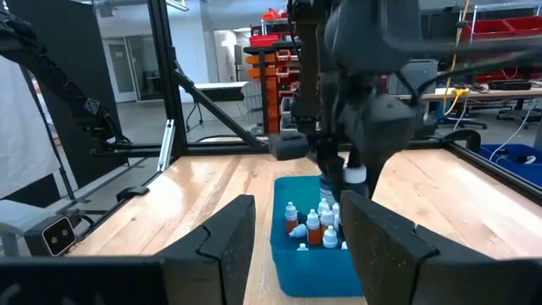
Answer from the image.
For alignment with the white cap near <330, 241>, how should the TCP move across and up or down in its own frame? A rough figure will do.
The gripper should go 6 cm right and 17 cm down.
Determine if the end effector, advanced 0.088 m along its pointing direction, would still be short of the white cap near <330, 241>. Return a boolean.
True
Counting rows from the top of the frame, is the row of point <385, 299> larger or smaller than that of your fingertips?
The row number is larger for point <385, 299>.
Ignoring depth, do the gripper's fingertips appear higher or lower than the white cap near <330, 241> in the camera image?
In the camera image, the gripper's fingertips appear higher than the white cap near <330, 241>.
